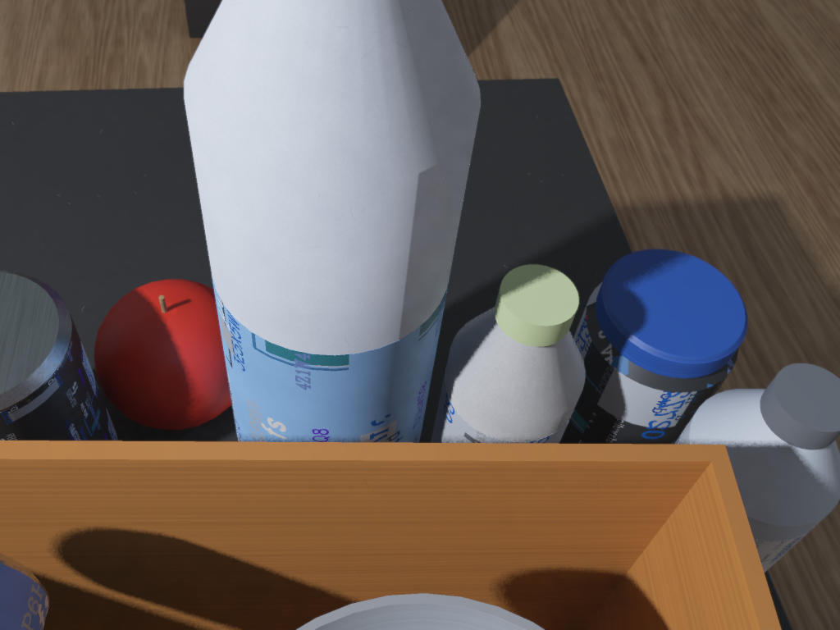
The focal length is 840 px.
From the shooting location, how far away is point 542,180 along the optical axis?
579 mm

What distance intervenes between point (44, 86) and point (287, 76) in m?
1.578

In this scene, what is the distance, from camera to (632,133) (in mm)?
1664

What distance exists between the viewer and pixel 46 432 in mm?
341

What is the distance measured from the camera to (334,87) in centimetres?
21.3

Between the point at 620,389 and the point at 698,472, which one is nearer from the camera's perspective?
the point at 698,472

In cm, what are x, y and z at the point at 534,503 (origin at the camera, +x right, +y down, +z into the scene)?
(3.7, 6.1, 27.2)

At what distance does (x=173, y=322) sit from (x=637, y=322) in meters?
0.212

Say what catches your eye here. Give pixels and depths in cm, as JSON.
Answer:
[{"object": "bottle", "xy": [514, 365], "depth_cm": 32.4}]

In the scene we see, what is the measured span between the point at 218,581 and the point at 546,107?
443mm

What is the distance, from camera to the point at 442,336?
48.8 centimetres

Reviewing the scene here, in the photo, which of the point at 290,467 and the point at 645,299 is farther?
the point at 645,299

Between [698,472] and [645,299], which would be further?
[645,299]

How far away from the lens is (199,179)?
254 mm

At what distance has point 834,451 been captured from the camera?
32.3cm

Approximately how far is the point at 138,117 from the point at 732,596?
49.6 cm

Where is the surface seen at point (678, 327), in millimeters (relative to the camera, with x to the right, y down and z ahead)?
(113, 6, 364)

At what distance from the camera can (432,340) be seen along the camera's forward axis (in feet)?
1.045
